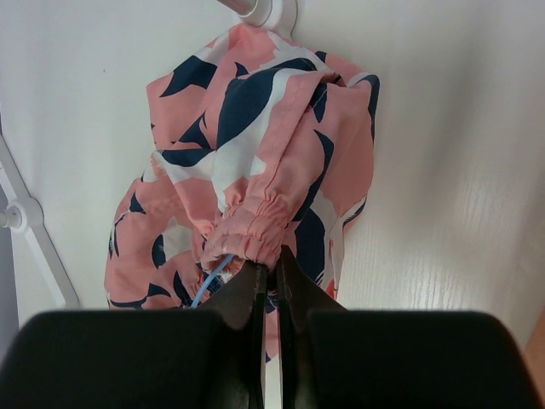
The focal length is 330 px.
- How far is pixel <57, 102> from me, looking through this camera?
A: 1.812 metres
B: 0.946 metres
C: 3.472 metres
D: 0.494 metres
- D
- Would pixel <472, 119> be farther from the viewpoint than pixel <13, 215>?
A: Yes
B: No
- B
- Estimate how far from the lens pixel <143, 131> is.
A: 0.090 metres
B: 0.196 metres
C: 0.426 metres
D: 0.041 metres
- C
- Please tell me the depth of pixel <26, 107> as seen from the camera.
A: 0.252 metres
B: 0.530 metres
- B
